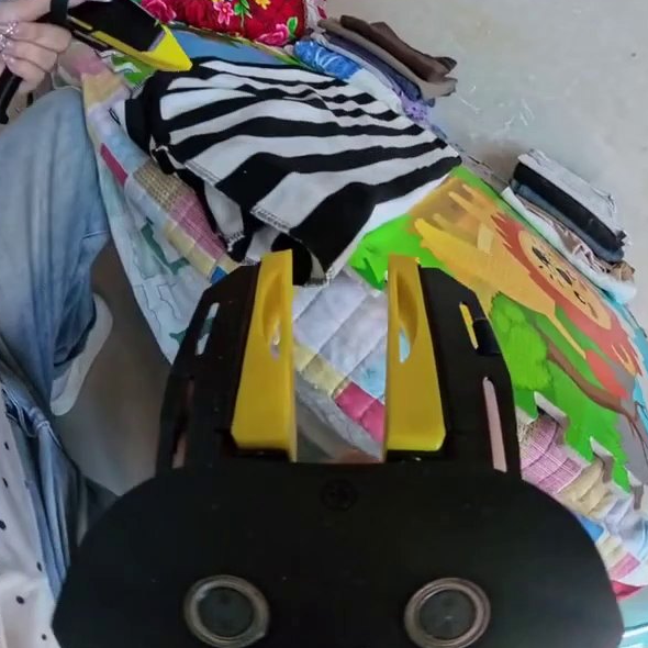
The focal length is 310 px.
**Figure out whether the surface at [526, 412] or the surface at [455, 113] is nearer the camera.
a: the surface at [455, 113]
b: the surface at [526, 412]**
b: the surface at [526, 412]

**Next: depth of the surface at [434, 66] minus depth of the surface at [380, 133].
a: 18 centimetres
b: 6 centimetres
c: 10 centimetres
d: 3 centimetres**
a: 18 centimetres

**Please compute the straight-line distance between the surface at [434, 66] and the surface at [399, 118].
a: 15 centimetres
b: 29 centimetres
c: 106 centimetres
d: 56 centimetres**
b: 29 centimetres

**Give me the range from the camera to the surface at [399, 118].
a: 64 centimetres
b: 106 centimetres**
a: 64 centimetres

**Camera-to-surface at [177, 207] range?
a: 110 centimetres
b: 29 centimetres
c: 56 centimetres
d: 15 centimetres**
b: 29 centimetres

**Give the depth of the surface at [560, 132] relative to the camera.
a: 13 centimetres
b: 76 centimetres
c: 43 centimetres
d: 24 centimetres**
b: 76 centimetres

